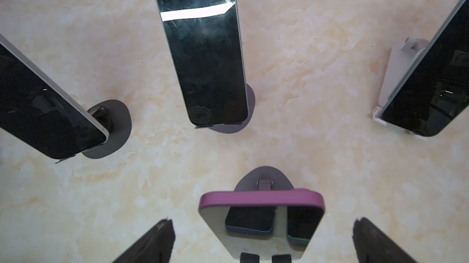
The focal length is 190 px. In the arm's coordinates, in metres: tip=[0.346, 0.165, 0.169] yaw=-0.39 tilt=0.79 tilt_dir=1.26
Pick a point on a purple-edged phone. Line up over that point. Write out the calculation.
Purple-edged phone: at (262, 224)
Going straight down, the gripper lands at: (262, 224)
Gap right in the image ≈ -0.001 m
Gap up in the image ≈ -0.001 m
Image right, in the arm's axes = (cos(yaw), sin(yaw)) = (cos(-0.39), sin(-0.39)) = (0.925, -0.380)
Image up, in the arm's axes = (-sin(yaw), cos(yaw)) = (0.380, 0.925)
Move = gap right × image right + gap up × image up = -0.001 × (0.925, -0.380) + (-0.001) × (0.380, 0.925) = (-0.001, -0.001) m
Target = tip + move = (0.346, 0.165) + (-0.001, -0.001) = (0.345, 0.164) m
Length of the move = √((-0.001)² + (-0.001)²) = 0.001 m
Lined up before the move (within 0.02 m)? 0.001 < 0.02, so yes
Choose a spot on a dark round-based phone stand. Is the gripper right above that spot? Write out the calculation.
Dark round-based phone stand: at (263, 179)
Going straight down, the gripper lands at: (262, 224)
Gap right in the image ≈ -0.008 m
Gap up in the image ≈ 0.029 m
Image right, in the arm's axes = (cos(yaw), sin(yaw)) = (cos(-0.39), sin(-0.39)) = (0.925, -0.380)
Image up, in the arm's axes = (-sin(yaw), cos(yaw)) = (0.380, 0.925)
Move = gap right × image right + gap up × image up = -0.008 × (0.925, -0.380) + 0.029 × (0.380, 0.925) = (0.004, 0.030) m
Target = tip + move = (0.346, 0.165) + (0.004, 0.030) = (0.350, 0.195) m
Length of the move = √(0.004² + 0.030²) = 0.030 m
Lined up (within 0.02 m)? 0.030 ≥ 0.02, so no
